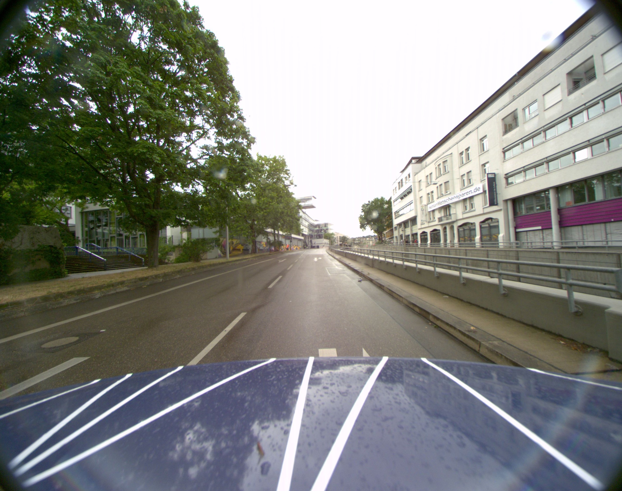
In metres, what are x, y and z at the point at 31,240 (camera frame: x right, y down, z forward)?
(-17.37, -0.46, 13.51)

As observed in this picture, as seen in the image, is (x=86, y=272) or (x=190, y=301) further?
(x=86, y=272)

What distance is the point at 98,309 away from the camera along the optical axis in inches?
260

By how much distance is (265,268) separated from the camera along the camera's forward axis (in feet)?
54.3

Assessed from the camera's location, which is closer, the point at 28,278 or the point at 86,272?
the point at 28,278

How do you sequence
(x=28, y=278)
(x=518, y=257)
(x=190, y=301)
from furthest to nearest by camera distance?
(x=28, y=278)
(x=518, y=257)
(x=190, y=301)

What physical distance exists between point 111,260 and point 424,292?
91.4 ft

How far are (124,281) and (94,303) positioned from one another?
311 centimetres

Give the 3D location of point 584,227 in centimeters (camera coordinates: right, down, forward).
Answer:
(2364, -181, 1893)

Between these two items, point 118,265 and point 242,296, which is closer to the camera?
point 242,296

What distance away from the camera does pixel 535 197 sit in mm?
24434

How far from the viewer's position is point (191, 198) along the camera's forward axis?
1838cm

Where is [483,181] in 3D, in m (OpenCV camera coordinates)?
(22.28, -8.67, 28.48)

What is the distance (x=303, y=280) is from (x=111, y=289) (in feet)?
25.5

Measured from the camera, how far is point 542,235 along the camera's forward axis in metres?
22.5

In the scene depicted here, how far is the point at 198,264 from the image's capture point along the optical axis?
16.9 m

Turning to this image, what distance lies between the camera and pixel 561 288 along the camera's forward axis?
998cm

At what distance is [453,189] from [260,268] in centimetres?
3303

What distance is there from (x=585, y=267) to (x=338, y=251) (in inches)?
828

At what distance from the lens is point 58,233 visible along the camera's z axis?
586 inches

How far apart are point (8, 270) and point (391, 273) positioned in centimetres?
2086

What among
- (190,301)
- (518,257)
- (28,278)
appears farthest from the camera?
(28,278)

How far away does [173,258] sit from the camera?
25843 millimetres
